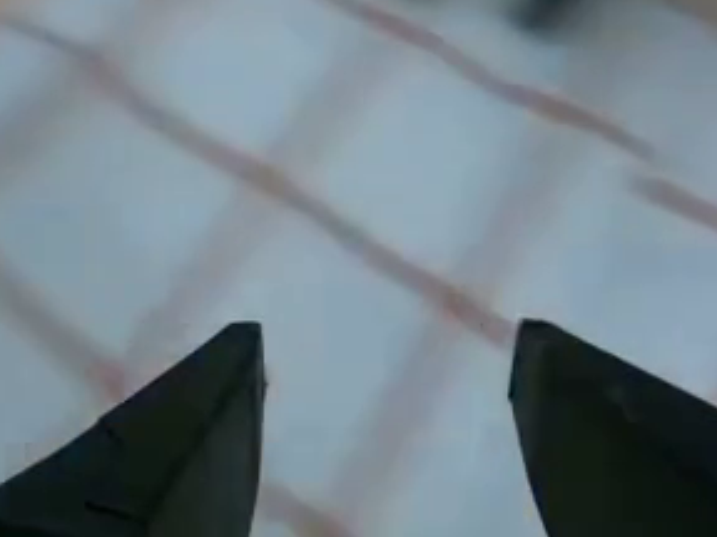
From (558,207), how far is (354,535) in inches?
4.19

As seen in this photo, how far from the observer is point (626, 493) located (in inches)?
3.05

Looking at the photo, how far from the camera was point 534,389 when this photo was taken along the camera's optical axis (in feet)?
0.32

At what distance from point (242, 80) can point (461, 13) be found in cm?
7.3

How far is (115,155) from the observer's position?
218 millimetres

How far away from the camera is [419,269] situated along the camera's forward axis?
0.729 feet

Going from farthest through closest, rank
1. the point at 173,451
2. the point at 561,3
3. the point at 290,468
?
the point at 561,3 > the point at 290,468 > the point at 173,451

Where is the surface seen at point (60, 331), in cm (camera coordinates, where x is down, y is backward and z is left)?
(1.6, -20.1, 7.6)

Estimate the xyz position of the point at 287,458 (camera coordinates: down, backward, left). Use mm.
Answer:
(47, -201, 18)

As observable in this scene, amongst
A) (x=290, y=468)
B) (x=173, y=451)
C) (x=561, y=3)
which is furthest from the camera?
(x=561, y=3)

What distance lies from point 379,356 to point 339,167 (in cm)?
5.4

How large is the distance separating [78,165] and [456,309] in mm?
110

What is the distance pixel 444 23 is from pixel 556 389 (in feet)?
0.59

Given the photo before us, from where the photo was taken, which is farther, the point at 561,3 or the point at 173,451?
the point at 561,3

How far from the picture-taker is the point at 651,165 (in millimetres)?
243

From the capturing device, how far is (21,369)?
0.647 feet

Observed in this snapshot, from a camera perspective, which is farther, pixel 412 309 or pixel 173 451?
pixel 412 309

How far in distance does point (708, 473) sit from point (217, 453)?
4.2cm

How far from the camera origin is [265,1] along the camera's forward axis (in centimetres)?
24.1

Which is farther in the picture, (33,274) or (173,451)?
(33,274)

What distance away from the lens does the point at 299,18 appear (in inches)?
9.48

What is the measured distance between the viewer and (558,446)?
9.2 centimetres

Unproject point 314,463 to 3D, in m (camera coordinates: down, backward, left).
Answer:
(0.048, -0.202, 0.011)
